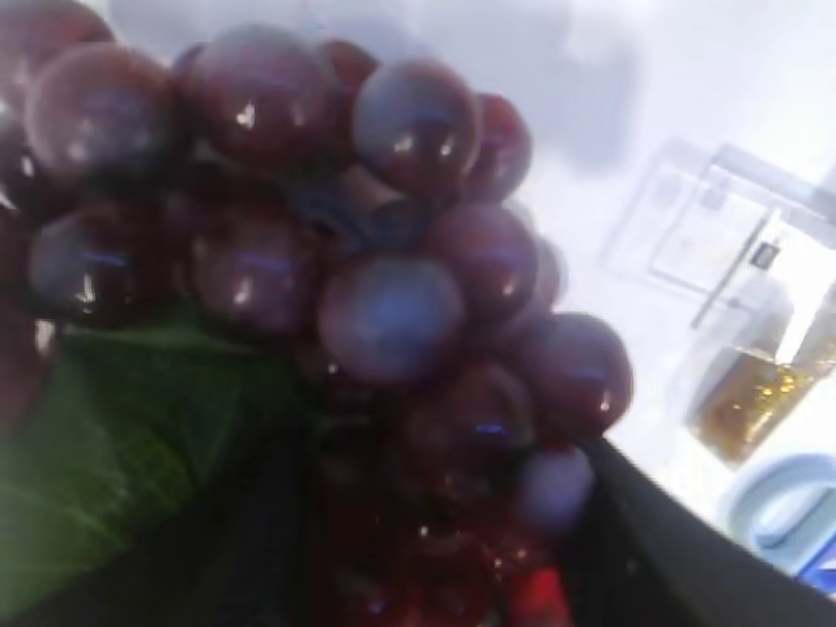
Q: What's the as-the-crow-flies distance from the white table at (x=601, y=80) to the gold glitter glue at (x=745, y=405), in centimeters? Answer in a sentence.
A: The distance from the white table at (x=601, y=80) to the gold glitter glue at (x=745, y=405) is 8.3 centimeters.
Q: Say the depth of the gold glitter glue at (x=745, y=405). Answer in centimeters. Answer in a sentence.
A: The gold glitter glue at (x=745, y=405) lies at roughly 14.9 centimeters from the camera.
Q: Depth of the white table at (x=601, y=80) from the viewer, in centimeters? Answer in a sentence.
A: In camera coordinates, the white table at (x=601, y=80) has a depth of 12.1 centimeters.
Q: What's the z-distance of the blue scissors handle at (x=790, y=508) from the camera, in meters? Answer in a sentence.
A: Along the camera's viewing axis, the blue scissors handle at (x=790, y=508) is 0.180 meters out.
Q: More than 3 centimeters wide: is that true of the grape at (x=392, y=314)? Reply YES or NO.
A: NO
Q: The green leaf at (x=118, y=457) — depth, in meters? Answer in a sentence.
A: The green leaf at (x=118, y=457) appears at a camera distance of 0.092 meters.
